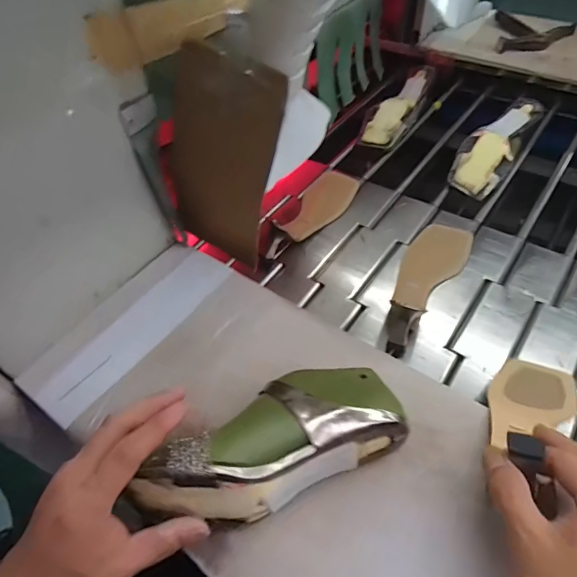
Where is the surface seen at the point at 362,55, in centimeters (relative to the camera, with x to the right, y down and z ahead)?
(12.7, -39.8, 71.0)

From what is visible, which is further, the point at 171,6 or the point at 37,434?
the point at 37,434

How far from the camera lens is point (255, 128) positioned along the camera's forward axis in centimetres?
41.2

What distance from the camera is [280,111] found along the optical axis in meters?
0.394

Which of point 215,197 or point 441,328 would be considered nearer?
point 215,197

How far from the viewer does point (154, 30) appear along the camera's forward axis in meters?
0.392

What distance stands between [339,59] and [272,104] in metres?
0.349

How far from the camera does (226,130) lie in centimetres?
42.1

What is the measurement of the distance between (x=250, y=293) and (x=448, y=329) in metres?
0.245

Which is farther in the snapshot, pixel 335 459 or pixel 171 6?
pixel 171 6

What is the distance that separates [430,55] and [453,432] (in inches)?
31.65

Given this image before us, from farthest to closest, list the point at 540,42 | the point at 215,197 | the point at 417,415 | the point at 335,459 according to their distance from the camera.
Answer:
the point at 540,42, the point at 215,197, the point at 417,415, the point at 335,459

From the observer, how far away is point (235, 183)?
1.458ft

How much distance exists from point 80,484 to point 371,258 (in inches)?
17.12

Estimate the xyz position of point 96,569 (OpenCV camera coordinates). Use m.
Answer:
(-0.126, 0.184, 0.273)

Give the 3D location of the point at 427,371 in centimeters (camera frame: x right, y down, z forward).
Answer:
(15.8, 9.4, 47.4)

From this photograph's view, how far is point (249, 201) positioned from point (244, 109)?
93 millimetres

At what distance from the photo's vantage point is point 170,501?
30.4cm

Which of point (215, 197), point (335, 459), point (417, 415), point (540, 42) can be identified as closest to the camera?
point (335, 459)

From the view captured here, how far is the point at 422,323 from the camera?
20.29 inches

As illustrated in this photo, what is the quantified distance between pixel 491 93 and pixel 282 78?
0.659m

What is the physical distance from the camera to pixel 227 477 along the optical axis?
0.299m

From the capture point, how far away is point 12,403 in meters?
0.432
